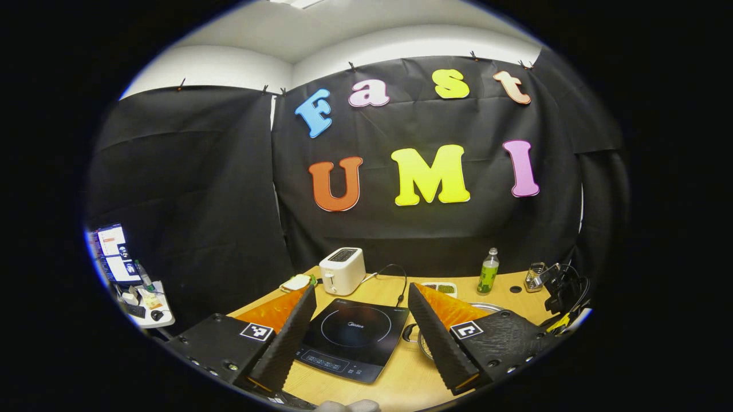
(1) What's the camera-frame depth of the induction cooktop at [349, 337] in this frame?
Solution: Roughly 355 millimeters.
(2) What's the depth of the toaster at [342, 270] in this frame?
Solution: Roughly 609 millimeters.
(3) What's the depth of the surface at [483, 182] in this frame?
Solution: Roughly 662 millimeters.
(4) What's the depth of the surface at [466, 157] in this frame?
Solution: Roughly 675 millimeters.
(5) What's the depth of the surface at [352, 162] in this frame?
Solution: Roughly 846 millimeters.
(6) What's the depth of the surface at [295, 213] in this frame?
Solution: Roughly 985 millimeters.
